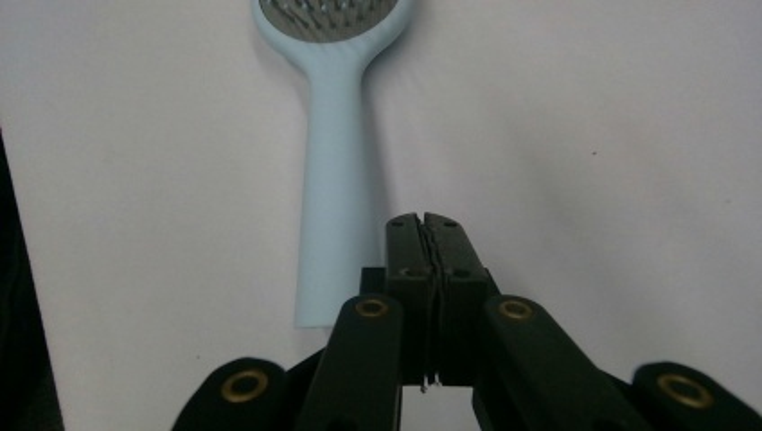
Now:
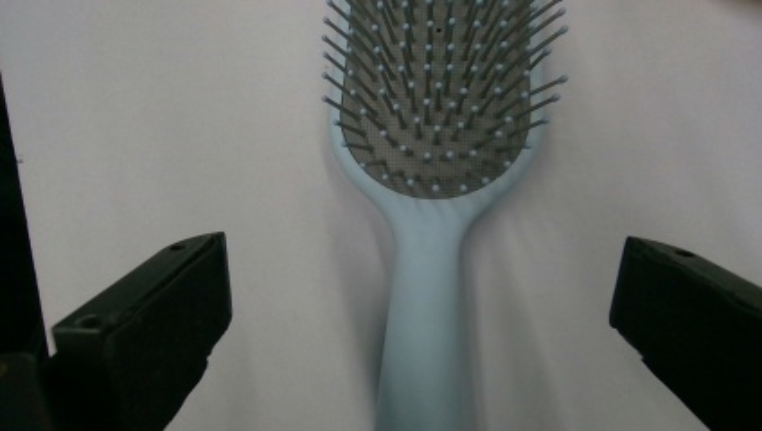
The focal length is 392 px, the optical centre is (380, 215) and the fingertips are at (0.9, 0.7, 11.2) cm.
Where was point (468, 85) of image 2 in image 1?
out of view
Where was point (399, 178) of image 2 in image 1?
[306, 30]
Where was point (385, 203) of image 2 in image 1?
[297, 53]
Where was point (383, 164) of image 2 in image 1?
[292, 20]
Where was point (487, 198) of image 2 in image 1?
[376, 36]
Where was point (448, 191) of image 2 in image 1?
[345, 35]
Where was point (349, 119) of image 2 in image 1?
out of view
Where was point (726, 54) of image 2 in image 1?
out of view
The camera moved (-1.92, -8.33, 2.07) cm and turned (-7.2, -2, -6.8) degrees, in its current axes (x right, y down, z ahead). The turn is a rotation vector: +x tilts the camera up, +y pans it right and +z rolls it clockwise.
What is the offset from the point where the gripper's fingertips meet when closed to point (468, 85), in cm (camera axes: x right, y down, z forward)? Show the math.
In image 1: out of view, so can't triangulate
Estimated depth ~ 12.3 cm
Right of the camera = (x - centre x) * depth / focal length = (468 - 380) * 12.3 / 392 = 2.8 cm
Down from the camera = (y - centre y) * depth / focal length = (85 - 215) * 12.3 / 392 = -4.1 cm
Offset = (right, down, depth) - fingertips = (2.8, -4.1, 12.3) - (0.9, 0.7, 11.2) = (1.9, -4.8, 1.1) cm
Would the fingertips close on that exact spot? no
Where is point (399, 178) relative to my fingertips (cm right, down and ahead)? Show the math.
In image 1: (306, 30)
Lens distortion: small
Corrected for the turn = (306, 30) rotated by (7.2, 2, 6.8) degrees = (342, -41)
Disparity in y = -41 - 178 = -219 px
Pixels from centre = -41 - 215 = -256 px
Depth = (focal length * move down - pixels from centre * move ahead) / disparity = (392 * (-8.33) - (-256) * 2.07) / (-219) = (-3265.36 - (-529.92)) / (-219) = -2735.44 / (-219) = 12.5 cm
Right of the camera = (x - centre x) * depth / focal length = (399 - 380) * 12.5 / 392 = 0.6 cm
Down from the camera = (y - centre y) * depth / focal length = (178 - 215) * 12.5 / 392 = -1.2 cm
Offset = (right, down, depth) - fingertips = (0.6, -1.2, 12.5) - (0.9, 0.7, 11.2) = (-0.3, -1.9, 1.3) cm
Would the fingertips close on that exact spot? no
